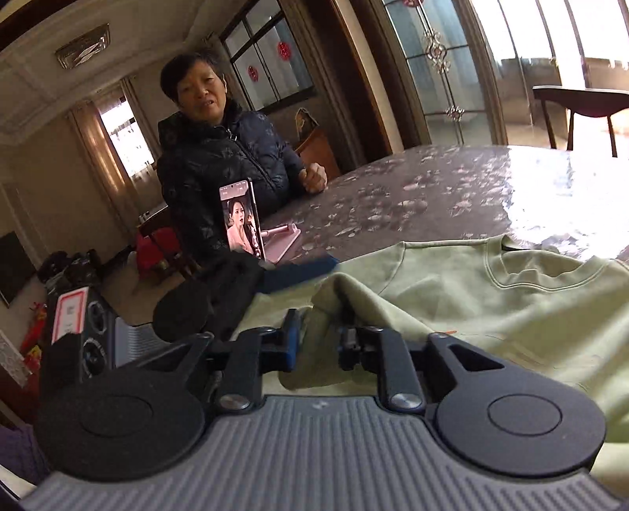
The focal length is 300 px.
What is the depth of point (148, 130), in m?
4.546
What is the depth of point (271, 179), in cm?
85.0
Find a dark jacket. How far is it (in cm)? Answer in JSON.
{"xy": [204, 158], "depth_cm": 74.5}
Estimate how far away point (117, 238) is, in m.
4.672
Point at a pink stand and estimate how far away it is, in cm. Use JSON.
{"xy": [278, 240], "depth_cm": 60.9}
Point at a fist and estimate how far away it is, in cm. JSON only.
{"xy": [313, 178], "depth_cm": 77.6}
